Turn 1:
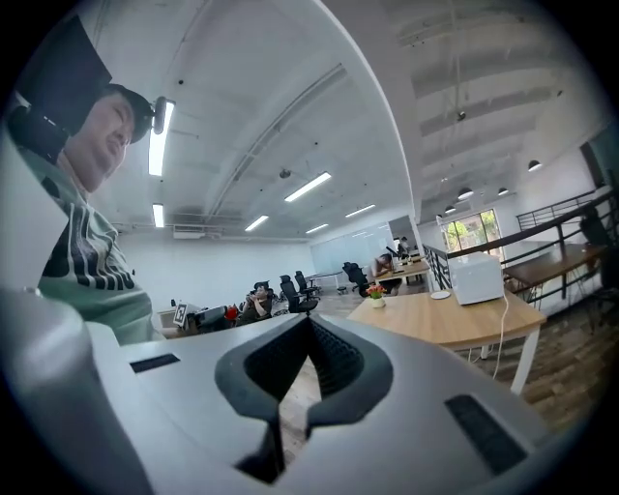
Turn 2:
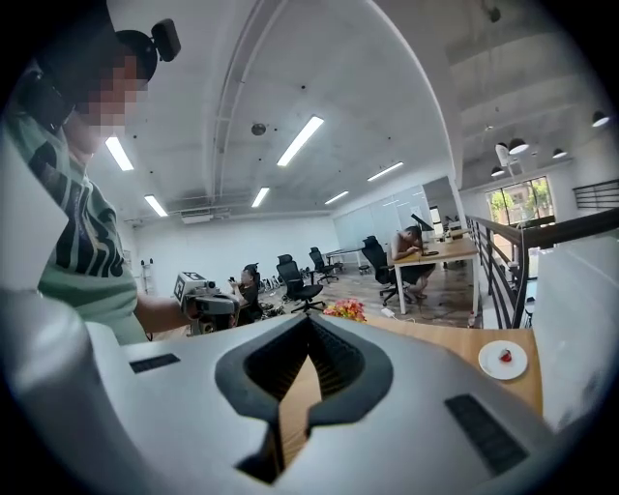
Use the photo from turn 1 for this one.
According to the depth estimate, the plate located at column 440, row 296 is 0.87 m from the camera.
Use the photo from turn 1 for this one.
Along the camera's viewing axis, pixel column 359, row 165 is 3.72 m out.
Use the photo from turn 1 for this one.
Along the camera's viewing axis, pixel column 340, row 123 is 2.24 m out.
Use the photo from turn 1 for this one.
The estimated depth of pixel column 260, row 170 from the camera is 3.13 m.
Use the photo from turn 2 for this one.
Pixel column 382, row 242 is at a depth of 5.01 m.
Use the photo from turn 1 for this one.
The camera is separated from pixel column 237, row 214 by 4.94 m.
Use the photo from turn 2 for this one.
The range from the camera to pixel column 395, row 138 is 3.30 m.
